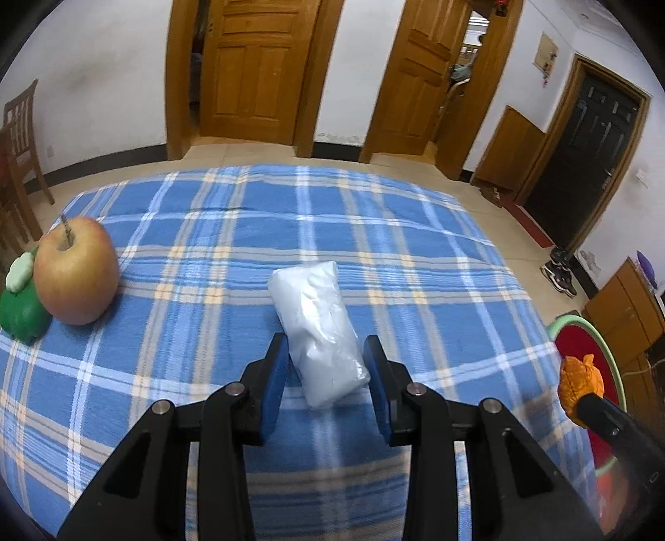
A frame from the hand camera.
[request] For this photo, is pixel (474, 324) or pixel (374, 113) closer to the camera?
[reply] Pixel (474, 324)
[request] For this photo, is pixel (345, 155) or pixel (353, 291) closer to the camera?
[reply] Pixel (353, 291)
[request] For this photo, is pixel (481, 313) or pixel (282, 304) closer to the camera?
[reply] Pixel (282, 304)
